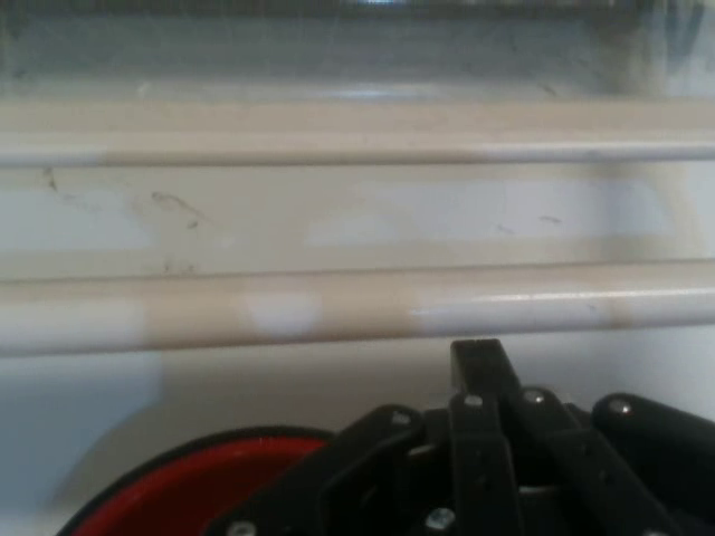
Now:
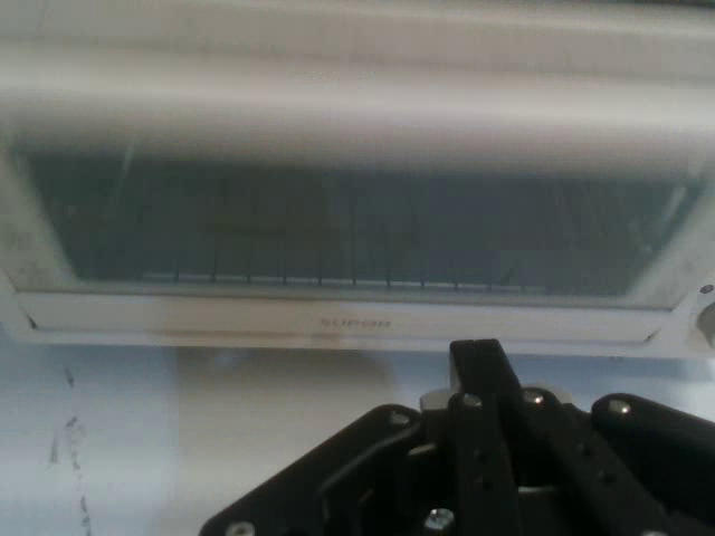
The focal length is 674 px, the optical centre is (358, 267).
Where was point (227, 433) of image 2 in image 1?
[200, 86]
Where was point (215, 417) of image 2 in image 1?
[184, 70]
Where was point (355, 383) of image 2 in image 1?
[347, 37]
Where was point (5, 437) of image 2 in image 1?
out of view
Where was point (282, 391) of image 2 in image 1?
[261, 45]
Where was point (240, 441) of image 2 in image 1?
[217, 93]
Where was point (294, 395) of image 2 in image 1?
[276, 49]
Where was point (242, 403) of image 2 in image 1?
[216, 57]
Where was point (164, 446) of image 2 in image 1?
[128, 97]
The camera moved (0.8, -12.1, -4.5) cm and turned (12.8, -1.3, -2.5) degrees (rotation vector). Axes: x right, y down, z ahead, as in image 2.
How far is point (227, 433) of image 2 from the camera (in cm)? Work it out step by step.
Match in image 1: (200, 86)
Lens distortion: small
With the camera's turn undone = (200, 86) rotated by (-12.8, 1.3, 2.5) degrees = (226, 235)
Parallax in y = 235 - 433 = -198 px
Pixels from centre = 235 - 267 = -32 px
Depth = (focal length * move down - pixels from centre * move ahead) / parallax = (674 * (-12.1) - (-32) * (-4.5)) / (-198) = (-8155.4 - 144) / (-198) = -8299.4 / (-198) = 41.9 cm
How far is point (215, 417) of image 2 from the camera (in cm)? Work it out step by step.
Match in image 1: (184, 70)
Lens distortion: small
With the camera's turn undone = (184, 70) rotated by (-12.8, 1.3, 2.5) degrees = (212, 220)
Parallax in y = 220 - 417 = -197 px
Pixels from centre = 220 - 267 = -47 px
Depth = (focal length * move down - pixels from centre * move ahead) / parallax = (674 * (-12.1) - (-47) * (-4.5)) / (-197) = (-8155.4 - 211.5) / (-197) = -8366.9 / (-197) = 42.5 cm
